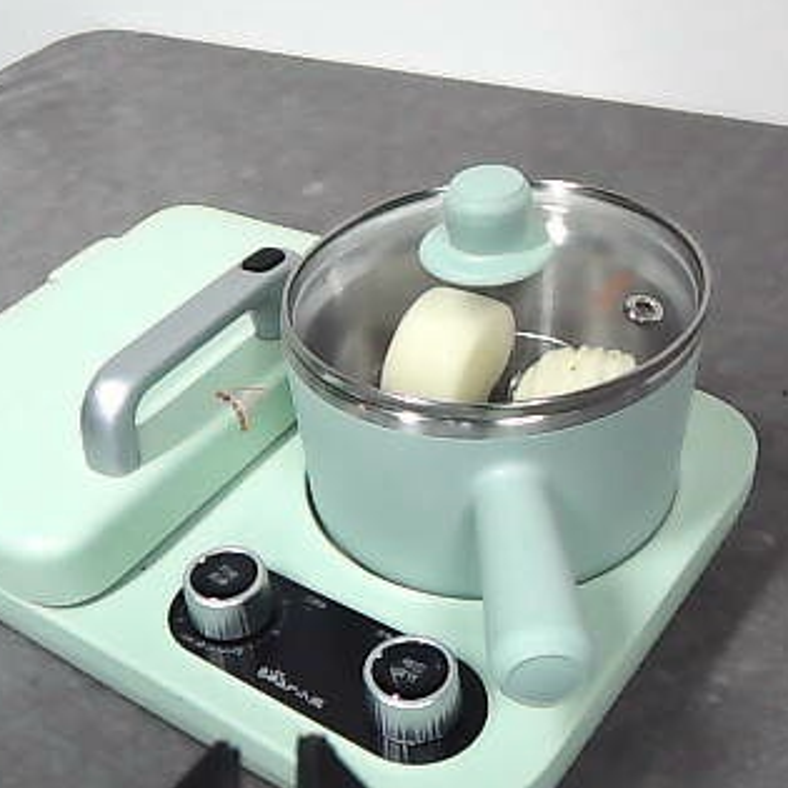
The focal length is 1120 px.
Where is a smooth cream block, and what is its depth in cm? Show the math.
Position in the image: (451, 346)
Endpoints: (396, 335), (509, 357)
Size in the image = √((509 - 396)² + (357 - 335)²) = 115 px
Actual size ≈ 4.7 cm
Depth = focal length × actual size / size in the image = 1120 × 4.7 / 115 = 45.8 cm
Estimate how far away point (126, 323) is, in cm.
54.5
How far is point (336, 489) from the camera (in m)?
0.43
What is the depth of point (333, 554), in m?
0.46
